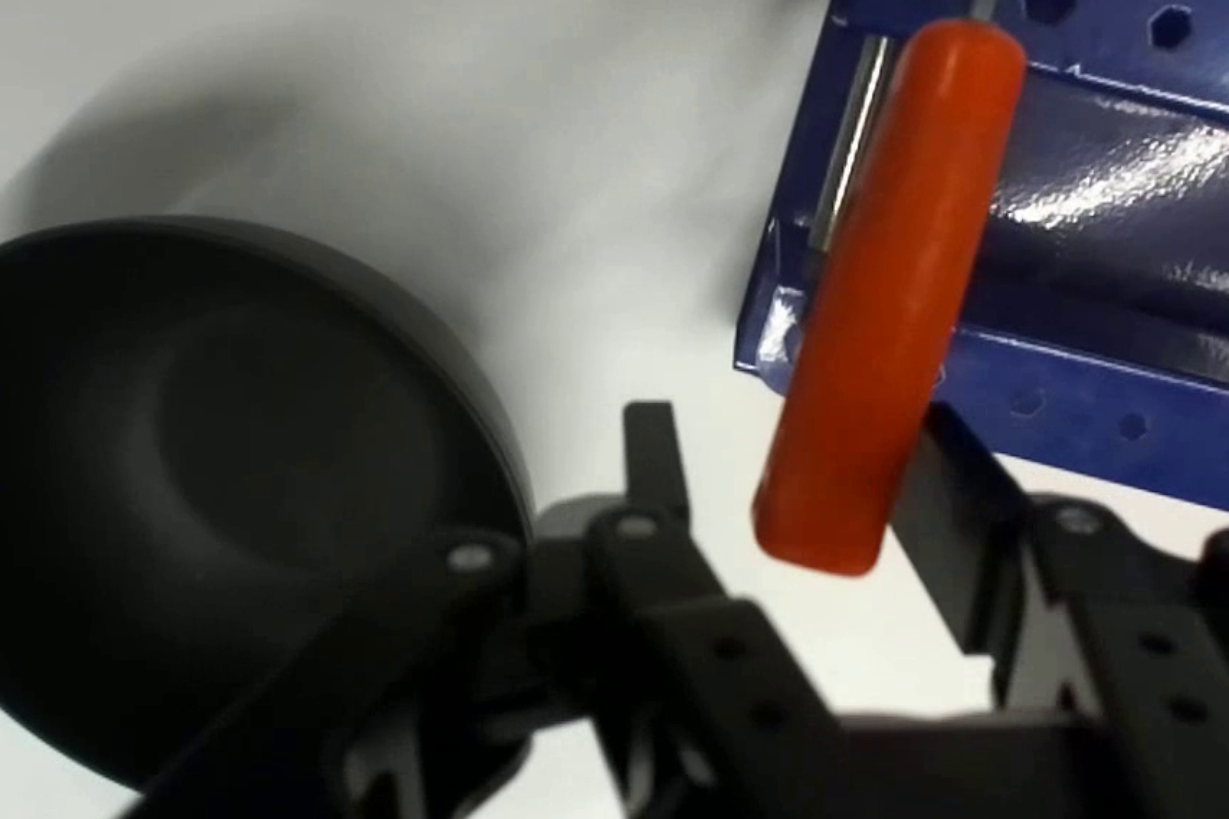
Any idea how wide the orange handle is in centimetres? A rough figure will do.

2

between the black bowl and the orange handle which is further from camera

black bowl

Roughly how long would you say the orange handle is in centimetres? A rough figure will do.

9

